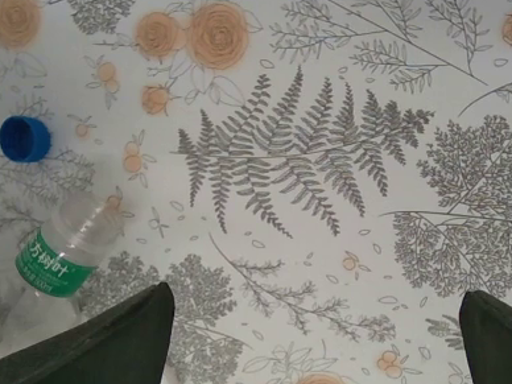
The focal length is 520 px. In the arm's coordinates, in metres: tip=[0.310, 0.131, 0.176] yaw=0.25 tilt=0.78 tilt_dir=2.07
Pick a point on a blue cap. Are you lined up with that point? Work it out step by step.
Blue cap: pixel (24, 136)
Where the gripper would land if it went straight down: (387, 232)
Error right in the image ≈ -0.246 m
Error up in the image ≈ 0.059 m
Image right, in the arm's axes = (cos(yaw), sin(yaw)) = (cos(0.25), sin(0.25)) = (0.969, 0.247)
Image up, in the arm's axes = (-sin(yaw), cos(yaw)) = (-0.247, 0.969)
Move = error right · image right + error up · image up = -0.246 · (0.969, 0.247) + 0.059 · (-0.247, 0.969) = (-0.253, -0.004) m
Target = tip + move = (0.310, 0.131) + (-0.253, -0.004) = (0.057, 0.127) m
Distance to move = √((-0.253)² + (-0.004)²) = 0.253 m
Lined up (within 0.02 m)? 0.253 ≥ 0.02, so no
